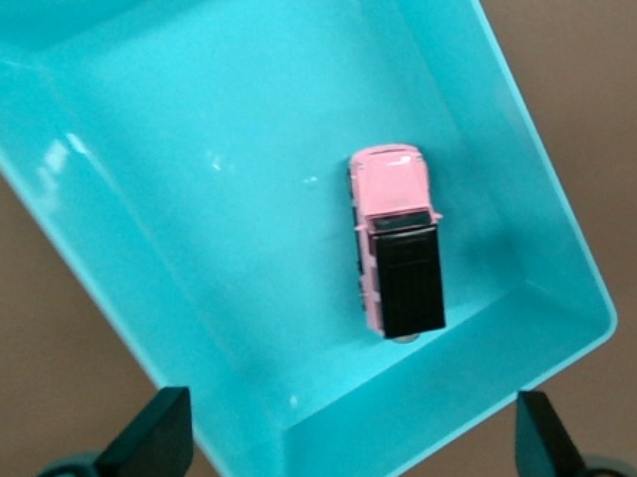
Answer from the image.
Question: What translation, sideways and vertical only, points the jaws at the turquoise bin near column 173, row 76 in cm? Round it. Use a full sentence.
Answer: Along its own axes, the gripper should go toward the turquoise bin by 13 centimeters to the left and 12 centimeters up.

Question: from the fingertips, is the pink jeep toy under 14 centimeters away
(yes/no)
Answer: no

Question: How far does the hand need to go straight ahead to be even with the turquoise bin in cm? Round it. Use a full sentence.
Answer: The forward distance from the fingertips along the tool axis to the turquoise bin is 20 centimeters.

